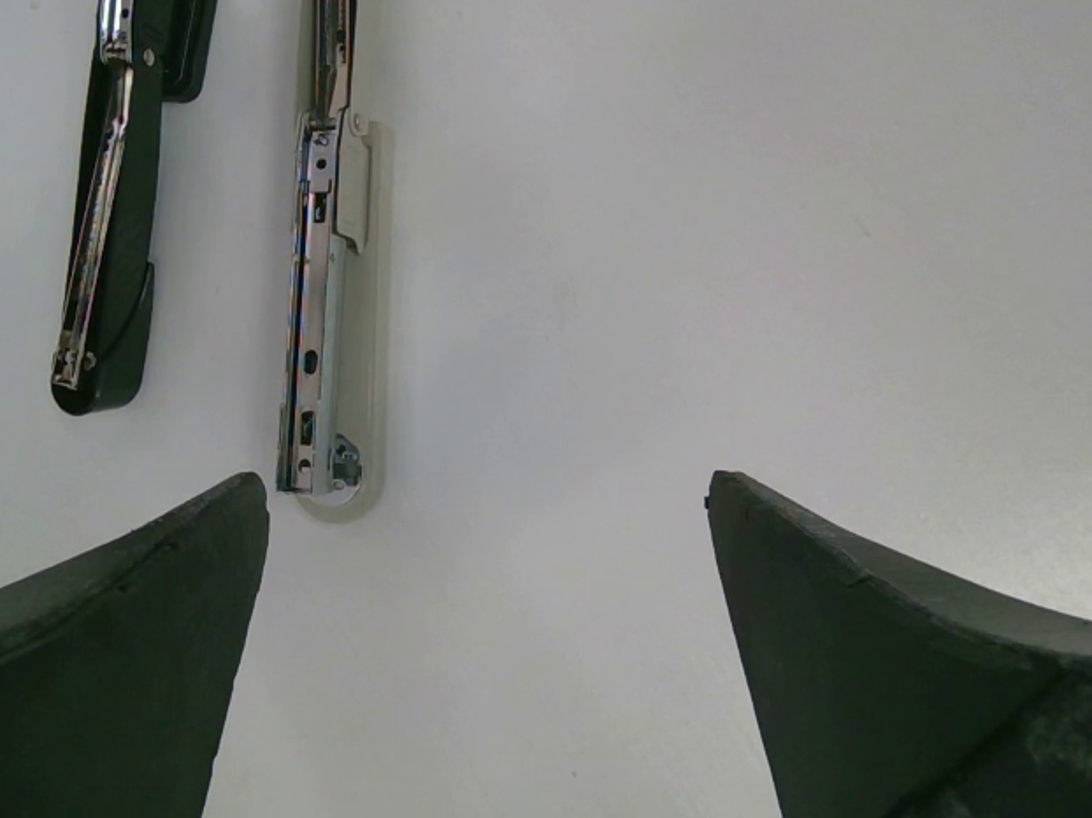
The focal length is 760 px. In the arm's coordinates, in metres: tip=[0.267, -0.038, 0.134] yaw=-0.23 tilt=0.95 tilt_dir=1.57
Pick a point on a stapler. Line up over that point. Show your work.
Stapler: pixel (318, 292)
Where the gripper would land: (597, 460)
Offset right in the image ≈ -0.093 m
Offset up in the image ≈ 0.061 m
Image right, in the arm's axes = (cos(yaw), sin(yaw)) = (cos(-0.23), sin(-0.23)) = (0.974, -0.228)
Image up, in the arm's axes = (-sin(yaw), cos(yaw)) = (0.228, 0.974)
Move = offset right · image right + offset up · image up = -0.093 · (0.974, -0.228) + 0.061 · (0.228, 0.974) = (-0.077, 0.081) m
Target = tip + move = (0.267, -0.038) + (-0.077, 0.081) = (0.190, 0.043) m
Distance to move = √((-0.077)² + 0.081²) = 0.112 m
Already lined up (within 0.02 m)? 0.112 ≥ 0.02, so no
